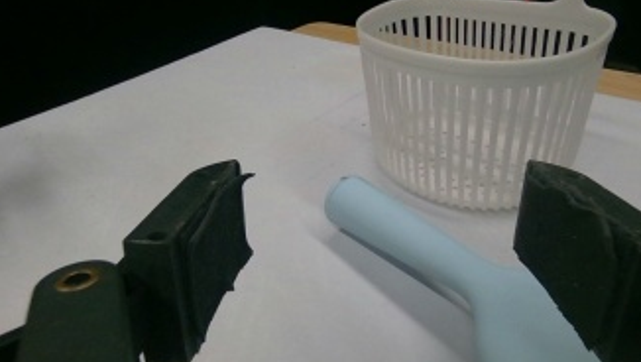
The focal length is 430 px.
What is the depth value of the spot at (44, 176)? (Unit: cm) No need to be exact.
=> The depth is 35cm.
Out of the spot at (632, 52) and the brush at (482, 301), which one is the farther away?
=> The spot at (632, 52), it's more distant.
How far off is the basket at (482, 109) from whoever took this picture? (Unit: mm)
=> Estimated at 192mm.
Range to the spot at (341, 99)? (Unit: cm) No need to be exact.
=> It's about 38cm away.
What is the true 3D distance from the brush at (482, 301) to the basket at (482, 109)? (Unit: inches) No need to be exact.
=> Best guess: 3in.
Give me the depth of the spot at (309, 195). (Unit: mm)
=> 277mm, roughly.
